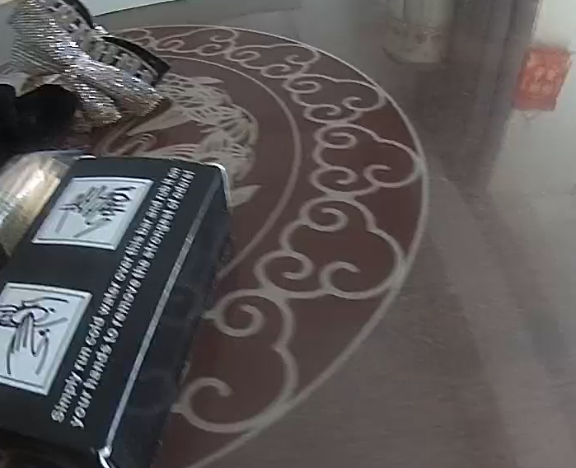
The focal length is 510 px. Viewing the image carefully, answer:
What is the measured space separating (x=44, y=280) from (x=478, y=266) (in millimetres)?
154

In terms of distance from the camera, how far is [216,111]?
26.1cm

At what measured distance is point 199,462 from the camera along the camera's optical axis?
13.5cm

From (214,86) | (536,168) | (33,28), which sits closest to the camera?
(33,28)

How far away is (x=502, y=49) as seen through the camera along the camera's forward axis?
13.04 inches

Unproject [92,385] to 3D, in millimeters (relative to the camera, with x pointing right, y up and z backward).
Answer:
(-49, -37, -117)

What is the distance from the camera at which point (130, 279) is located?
0.14 m

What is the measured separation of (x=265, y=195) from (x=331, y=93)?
9.2 centimetres

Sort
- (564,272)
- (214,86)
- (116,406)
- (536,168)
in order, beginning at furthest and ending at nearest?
(214,86), (536,168), (564,272), (116,406)

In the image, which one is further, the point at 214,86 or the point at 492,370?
the point at 214,86

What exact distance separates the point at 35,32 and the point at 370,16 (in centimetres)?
24.2

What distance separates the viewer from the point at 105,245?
0.15 metres

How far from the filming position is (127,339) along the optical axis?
4.98 inches

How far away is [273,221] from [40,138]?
0.12 metres

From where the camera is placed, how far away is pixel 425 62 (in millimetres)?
305

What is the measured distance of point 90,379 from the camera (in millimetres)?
118

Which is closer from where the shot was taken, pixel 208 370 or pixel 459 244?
pixel 208 370

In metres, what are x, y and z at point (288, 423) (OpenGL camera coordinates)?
(0.000, -0.056, -0.144)

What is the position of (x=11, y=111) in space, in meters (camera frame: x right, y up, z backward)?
(-0.123, 0.061, -0.204)

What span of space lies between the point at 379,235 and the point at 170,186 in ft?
0.27

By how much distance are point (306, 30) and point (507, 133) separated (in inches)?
6.26

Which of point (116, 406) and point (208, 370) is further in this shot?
point (208, 370)

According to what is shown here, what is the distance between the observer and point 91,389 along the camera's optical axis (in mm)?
116
